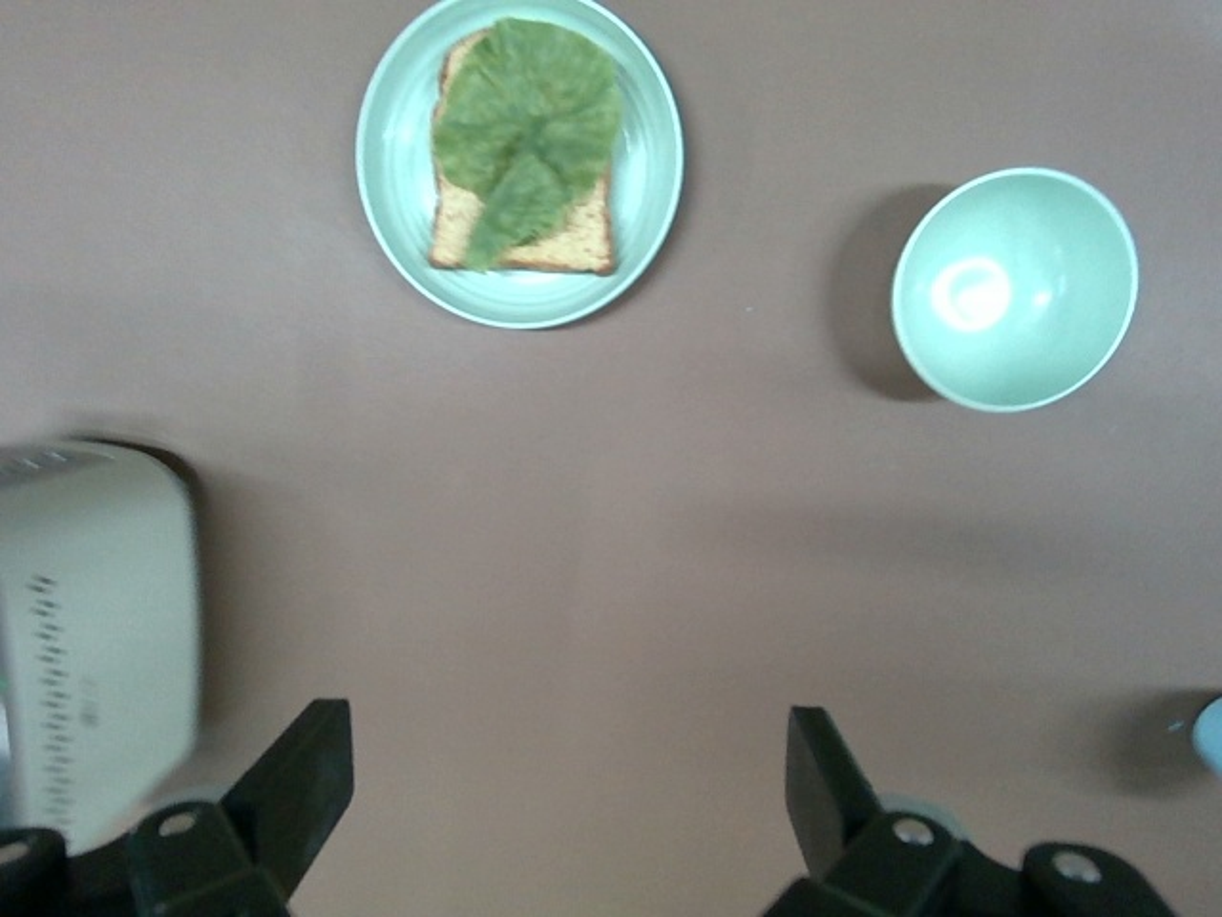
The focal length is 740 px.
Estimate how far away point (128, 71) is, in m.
0.470
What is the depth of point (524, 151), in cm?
43.6
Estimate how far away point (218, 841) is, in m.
0.101
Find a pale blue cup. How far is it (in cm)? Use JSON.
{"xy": [1016, 276], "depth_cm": 45.5}
